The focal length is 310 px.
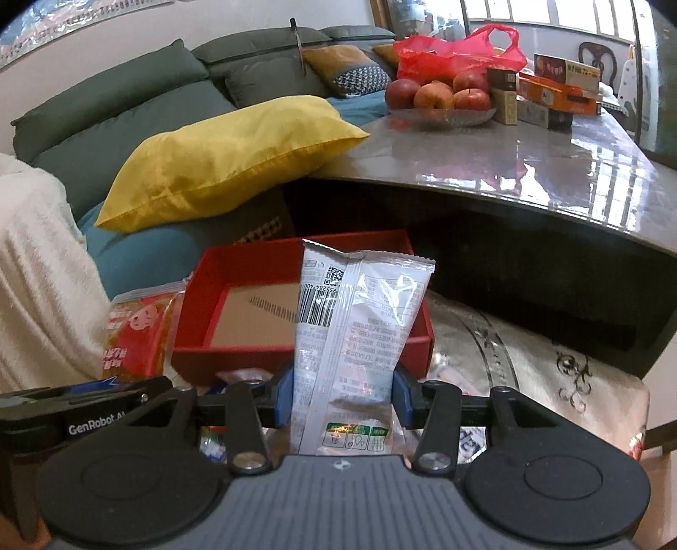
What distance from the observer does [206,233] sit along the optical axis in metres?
0.435

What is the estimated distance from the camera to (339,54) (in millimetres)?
1162

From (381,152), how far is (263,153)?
7.42 inches

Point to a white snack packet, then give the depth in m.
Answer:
(360,322), 0.135 m

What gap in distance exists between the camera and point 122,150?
2.370ft

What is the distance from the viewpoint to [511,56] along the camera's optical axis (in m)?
0.533

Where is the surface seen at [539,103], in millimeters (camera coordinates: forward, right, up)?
(487, 434, 413)

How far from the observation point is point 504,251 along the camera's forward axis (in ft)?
1.045

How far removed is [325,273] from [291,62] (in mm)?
1478

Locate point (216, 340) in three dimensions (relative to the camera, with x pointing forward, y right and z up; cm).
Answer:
(39.4, -16.3, -6.2)

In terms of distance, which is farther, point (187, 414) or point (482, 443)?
point (482, 443)

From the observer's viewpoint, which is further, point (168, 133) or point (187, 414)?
point (168, 133)

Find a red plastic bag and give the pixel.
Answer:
(456, 50)

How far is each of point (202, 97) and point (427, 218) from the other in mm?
1092

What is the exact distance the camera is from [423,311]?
0.302 m

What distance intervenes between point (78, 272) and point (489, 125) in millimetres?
767

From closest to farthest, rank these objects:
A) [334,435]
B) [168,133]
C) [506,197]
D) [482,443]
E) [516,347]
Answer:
[334,435]
[482,443]
[506,197]
[516,347]
[168,133]

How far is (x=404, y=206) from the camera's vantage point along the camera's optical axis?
1.221 ft

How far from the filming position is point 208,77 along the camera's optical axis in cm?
100.7
